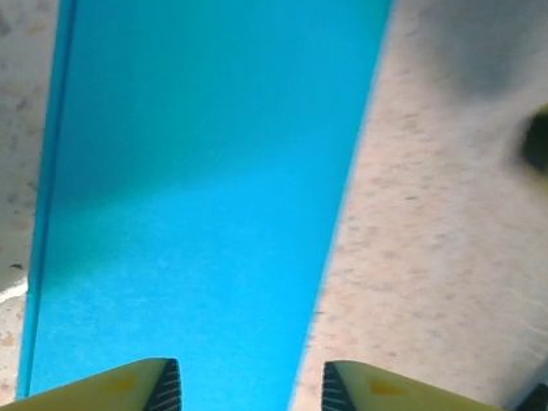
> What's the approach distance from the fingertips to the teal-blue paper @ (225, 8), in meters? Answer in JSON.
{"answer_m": 0.055}
